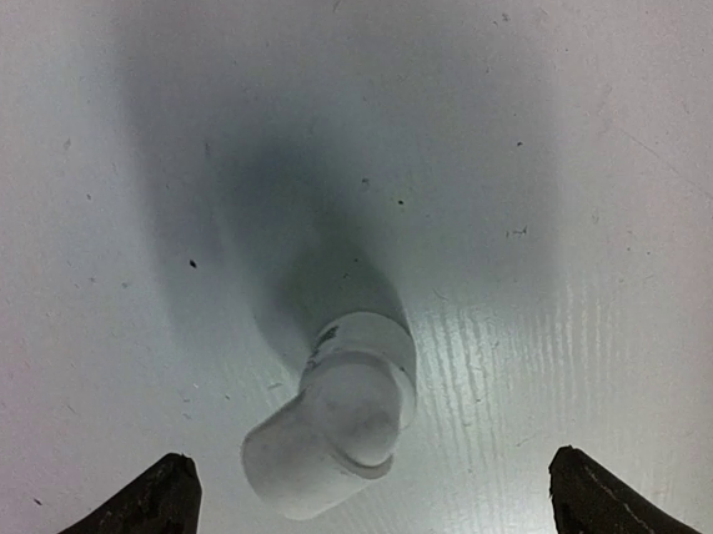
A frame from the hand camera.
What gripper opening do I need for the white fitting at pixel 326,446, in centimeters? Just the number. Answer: 3.1
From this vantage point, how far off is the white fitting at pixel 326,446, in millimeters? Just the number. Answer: 101
